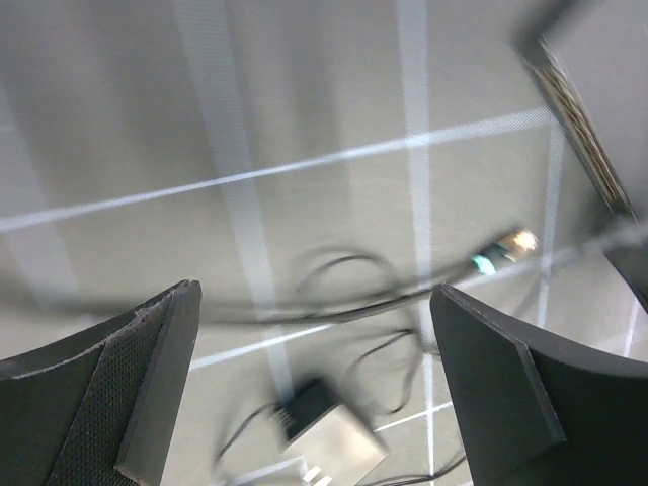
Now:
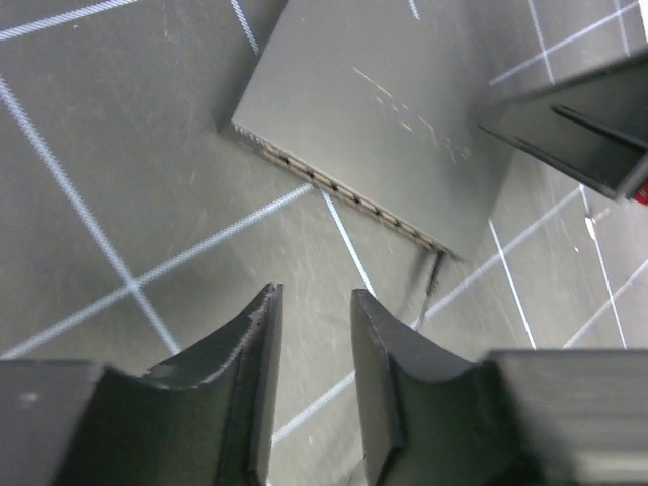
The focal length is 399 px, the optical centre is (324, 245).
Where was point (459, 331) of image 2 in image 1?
[589, 285]
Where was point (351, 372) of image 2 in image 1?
[511, 276]
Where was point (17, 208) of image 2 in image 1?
[392, 66]
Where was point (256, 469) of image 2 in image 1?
on the gripper
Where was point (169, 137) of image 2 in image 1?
[492, 53]
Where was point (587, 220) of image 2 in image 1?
out of view
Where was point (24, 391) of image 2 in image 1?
on the gripper
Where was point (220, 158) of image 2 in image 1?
[512, 82]
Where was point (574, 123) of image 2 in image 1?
out of view
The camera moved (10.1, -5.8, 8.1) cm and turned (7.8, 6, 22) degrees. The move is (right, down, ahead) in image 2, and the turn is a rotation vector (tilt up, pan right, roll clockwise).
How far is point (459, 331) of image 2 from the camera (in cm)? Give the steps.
Same point in image 1: (589, 285)
Lens distortion: small
Without the rotation = (589, 285) rotated by (-7.8, -6, -22) degrees = (540, 245)
Disparity in y = 245 - 331 = -86 px
Pixels from centre = 245 - 245 = 0 px
Depth = (focal length * move down - pixels from centre * move ahead) / disparity = (399 * (-5.8) - 0 * 8.1) / (-86) = (-2314.2 - 0) / (-86) = -2314.2 / (-86) = 26.9 cm
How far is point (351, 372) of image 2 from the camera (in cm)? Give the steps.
Same point in image 1: (511, 276)
Lens distortion: small
Without the rotation = (511, 276) rotated by (-7.8, -6, -22) degrees = (472, 265)
Disparity in x = 472 - 351 = 121 px
Pixels from centre = 472 - 324 = 148 px
Depth = (focal length * move right - pixels from centre * move ahead) / disparity = (399 * 10.1 - 148 * 8.1) / 121 = (4029.9 - 1198.8) / 121 = 2831.1 / 121 = 23.4 cm
